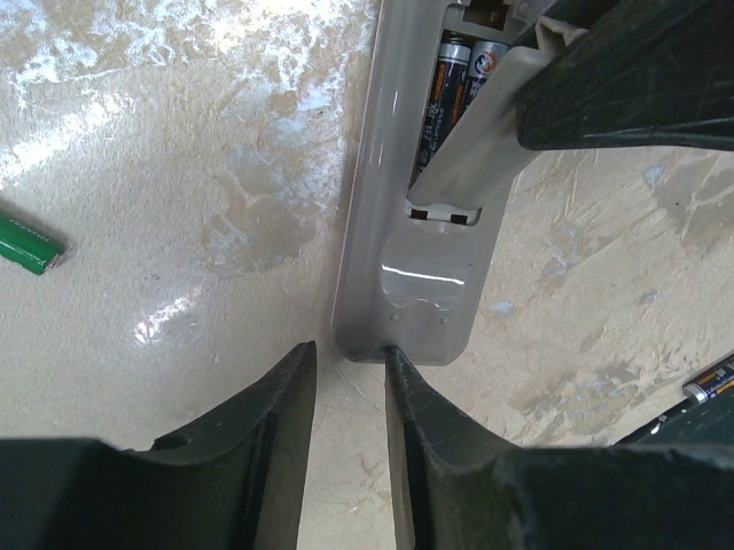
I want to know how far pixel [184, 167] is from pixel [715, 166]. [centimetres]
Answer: approx. 19.5 centimetres
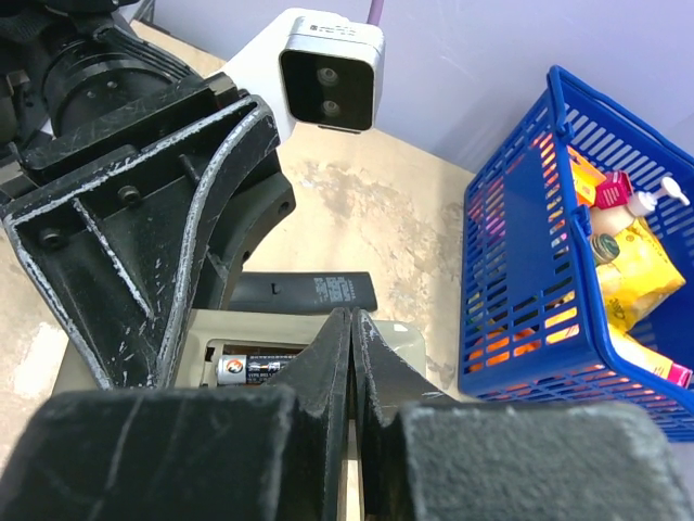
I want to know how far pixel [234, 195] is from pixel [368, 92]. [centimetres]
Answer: approx. 7.6 centimetres
